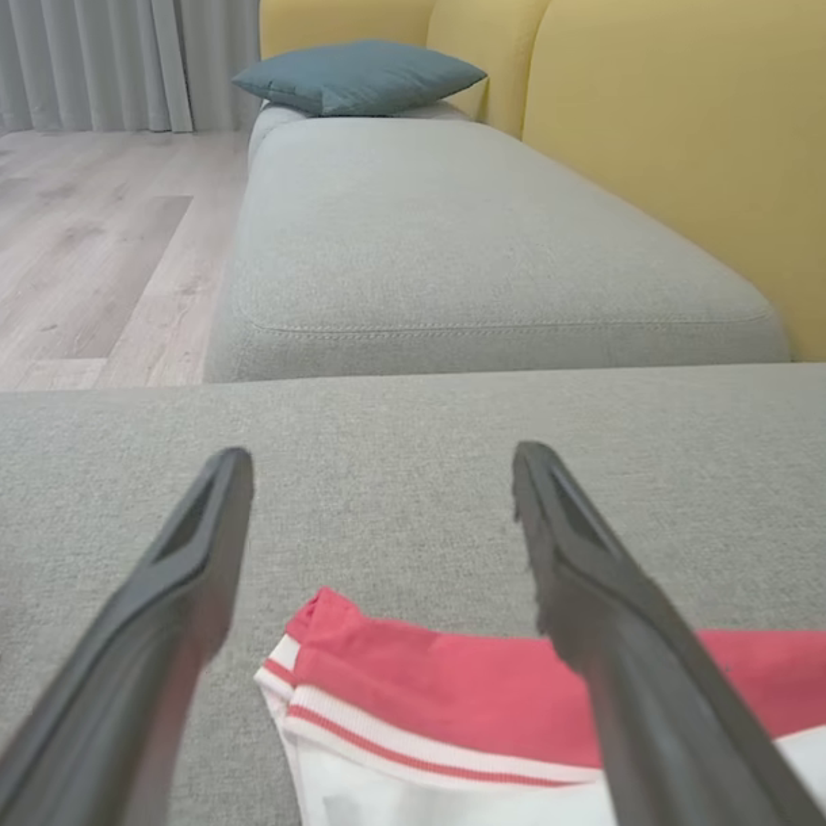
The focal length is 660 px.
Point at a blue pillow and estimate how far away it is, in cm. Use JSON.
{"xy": [370, 76], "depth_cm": 154.2}
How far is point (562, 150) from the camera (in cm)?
127.5
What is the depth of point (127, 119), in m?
3.380
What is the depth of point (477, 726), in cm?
19.3
